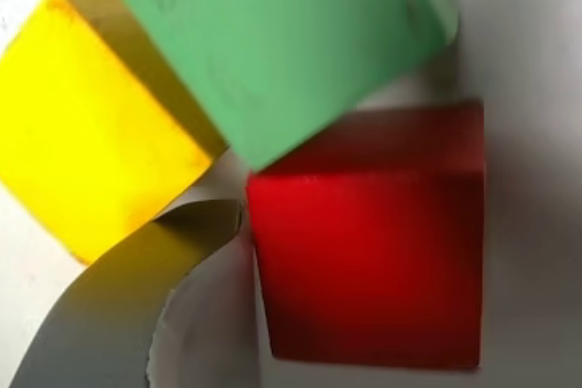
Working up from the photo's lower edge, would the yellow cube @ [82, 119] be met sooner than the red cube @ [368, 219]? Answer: no
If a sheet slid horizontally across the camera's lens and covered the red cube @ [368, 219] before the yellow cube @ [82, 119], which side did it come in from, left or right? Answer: right
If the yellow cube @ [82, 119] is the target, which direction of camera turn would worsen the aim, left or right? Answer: right
